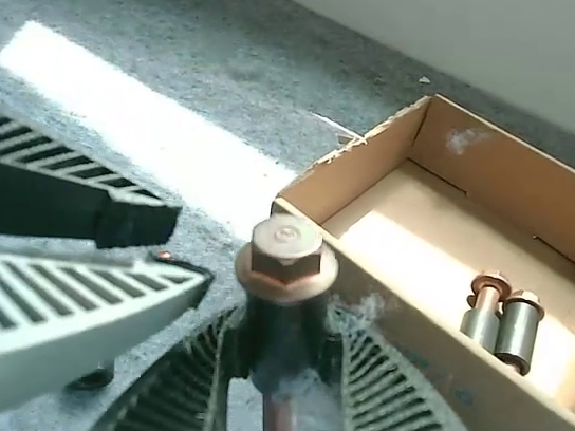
I'd like the distance from the camera to the bolt at column 285, row 260. Use inches. Round it. 3 inches
Looking at this photo, is point column 477, row 233 farther from the camera than point column 195, row 364? Reply YES or NO. YES
Find the depth of the sleeve at column 278, row 361. Use inches. Round it. 4 inches
Need depth of point column 2, row 3 from the camera. Use inches. Round it. 16 inches
What is the depth value of point column 8, row 192? Use inches. Round it. 4 inches
